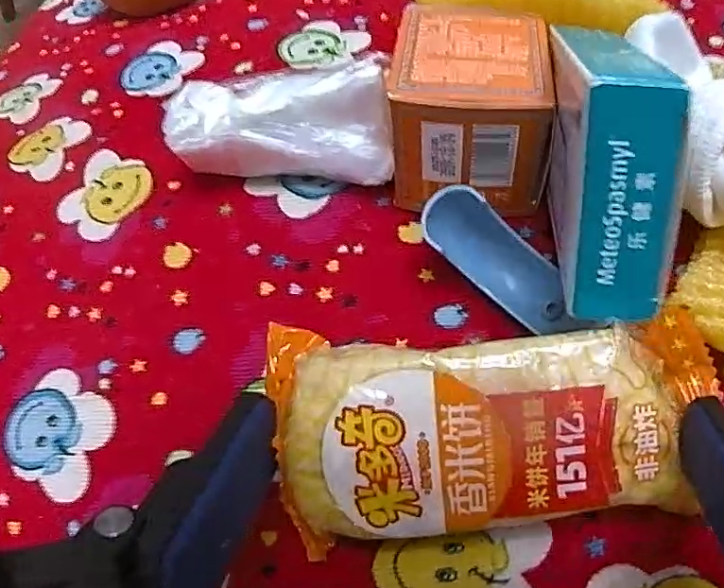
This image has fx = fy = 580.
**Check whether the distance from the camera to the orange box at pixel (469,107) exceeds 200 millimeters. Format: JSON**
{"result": false}

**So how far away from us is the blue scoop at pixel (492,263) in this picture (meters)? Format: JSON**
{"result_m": 0.146}

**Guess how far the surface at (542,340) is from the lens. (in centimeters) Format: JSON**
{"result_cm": 11.0}

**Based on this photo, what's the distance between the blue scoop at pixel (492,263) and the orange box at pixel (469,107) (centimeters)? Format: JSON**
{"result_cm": 4.0}

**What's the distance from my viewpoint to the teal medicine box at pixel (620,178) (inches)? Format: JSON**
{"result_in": 3.6}

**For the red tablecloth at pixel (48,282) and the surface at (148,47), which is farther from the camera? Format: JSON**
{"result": "surface at (148,47)"}

